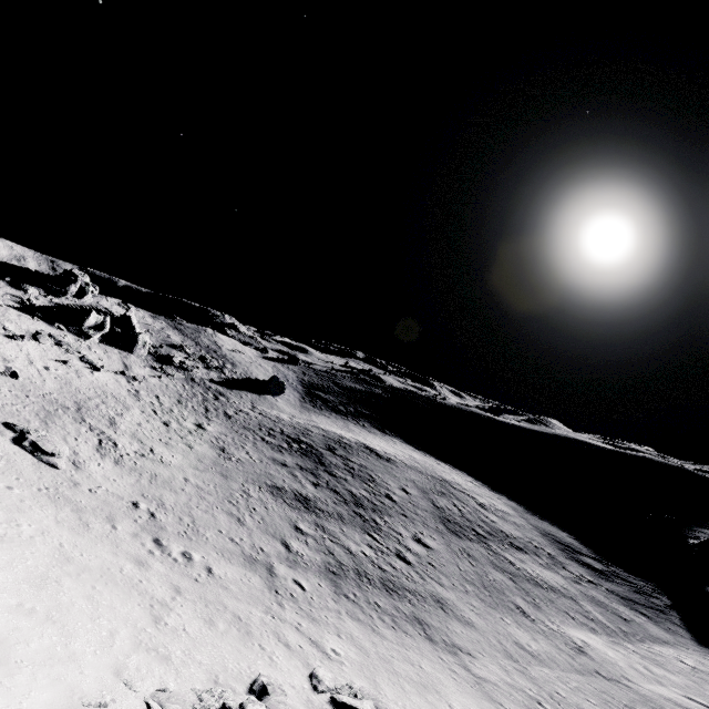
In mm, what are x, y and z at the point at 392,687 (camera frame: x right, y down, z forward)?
(1128, 9823, 10461)

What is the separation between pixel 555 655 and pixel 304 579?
12003 mm

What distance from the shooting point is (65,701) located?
5.54 metres

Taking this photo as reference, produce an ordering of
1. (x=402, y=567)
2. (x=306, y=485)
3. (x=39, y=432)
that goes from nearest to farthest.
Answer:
(x=39, y=432), (x=402, y=567), (x=306, y=485)

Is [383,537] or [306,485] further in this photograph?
[306,485]

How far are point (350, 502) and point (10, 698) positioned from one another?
70.5ft

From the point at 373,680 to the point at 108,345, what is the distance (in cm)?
3895

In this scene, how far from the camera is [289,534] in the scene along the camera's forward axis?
18.5 metres

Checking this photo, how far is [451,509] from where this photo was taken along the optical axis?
3027 centimetres

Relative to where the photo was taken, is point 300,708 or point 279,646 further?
point 279,646

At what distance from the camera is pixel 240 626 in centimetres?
1051

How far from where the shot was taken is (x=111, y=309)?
4612 centimetres

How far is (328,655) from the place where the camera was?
1085 cm

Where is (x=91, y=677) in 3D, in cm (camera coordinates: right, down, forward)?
(-474, 582, 639)

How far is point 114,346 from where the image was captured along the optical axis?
3775 cm

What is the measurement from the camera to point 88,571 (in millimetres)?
9719

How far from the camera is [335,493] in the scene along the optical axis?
1019 inches

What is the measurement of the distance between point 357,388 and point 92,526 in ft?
211

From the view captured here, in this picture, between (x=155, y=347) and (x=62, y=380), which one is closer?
(x=62, y=380)

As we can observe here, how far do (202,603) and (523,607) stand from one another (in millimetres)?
17692

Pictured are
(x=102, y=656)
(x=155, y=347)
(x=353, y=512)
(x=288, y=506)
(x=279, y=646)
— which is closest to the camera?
(x=102, y=656)

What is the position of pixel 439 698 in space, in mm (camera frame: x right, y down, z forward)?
(2557, 10378, 10695)

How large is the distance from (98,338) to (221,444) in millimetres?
19956
